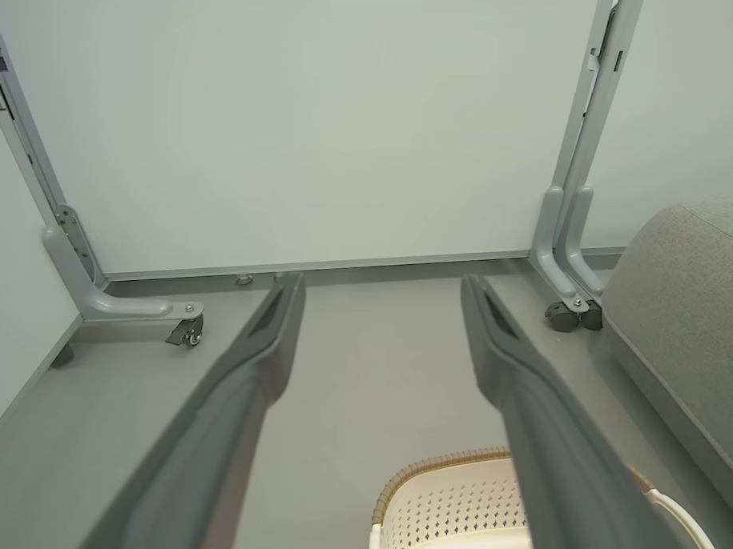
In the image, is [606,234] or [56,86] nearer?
[56,86]

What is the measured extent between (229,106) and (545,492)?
2.365ft

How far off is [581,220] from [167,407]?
2.921 ft

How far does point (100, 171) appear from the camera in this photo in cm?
69.0

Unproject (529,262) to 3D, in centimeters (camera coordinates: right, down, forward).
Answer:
(41.5, -3.2, 98.5)

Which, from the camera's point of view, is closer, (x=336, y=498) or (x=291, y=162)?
(x=336, y=498)

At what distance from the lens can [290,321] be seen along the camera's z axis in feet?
0.309

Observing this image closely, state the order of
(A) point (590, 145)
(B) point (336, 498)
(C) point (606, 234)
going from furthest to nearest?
(C) point (606, 234), (A) point (590, 145), (B) point (336, 498)

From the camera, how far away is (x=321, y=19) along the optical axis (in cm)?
59.6

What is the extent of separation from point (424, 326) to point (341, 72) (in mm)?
497

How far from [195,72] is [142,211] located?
0.283 m

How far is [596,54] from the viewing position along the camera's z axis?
26.49 inches

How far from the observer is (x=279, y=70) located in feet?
2.073

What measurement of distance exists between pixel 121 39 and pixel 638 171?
993 mm

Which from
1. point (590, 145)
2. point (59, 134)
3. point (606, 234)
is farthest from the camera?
point (606, 234)

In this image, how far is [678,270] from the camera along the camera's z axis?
0.514 meters

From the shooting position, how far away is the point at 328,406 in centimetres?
65.4

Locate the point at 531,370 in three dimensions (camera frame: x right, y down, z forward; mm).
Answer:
(32, 19, 77)

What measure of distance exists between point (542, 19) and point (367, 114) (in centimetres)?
33.0

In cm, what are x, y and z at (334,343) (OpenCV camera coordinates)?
(-6.0, 13.4, 76.4)

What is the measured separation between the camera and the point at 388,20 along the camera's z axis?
0.607m

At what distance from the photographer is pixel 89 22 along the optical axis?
560mm
